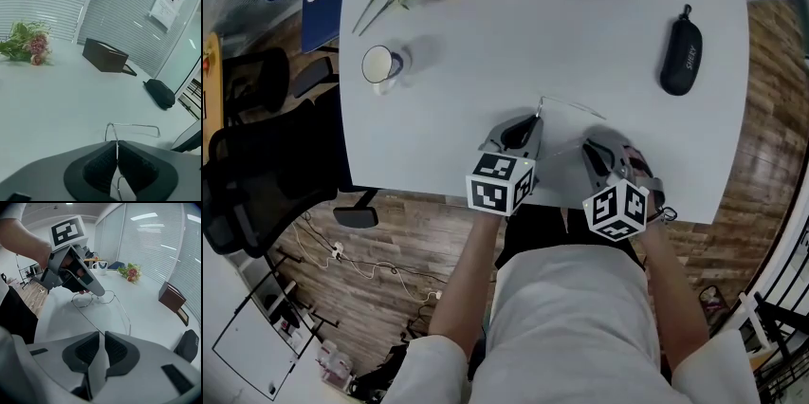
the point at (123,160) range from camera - 8.9 centimetres.
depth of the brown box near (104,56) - 34.0 centimetres.
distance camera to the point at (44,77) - 23.1 centimetres.
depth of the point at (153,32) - 71.1 centimetres.
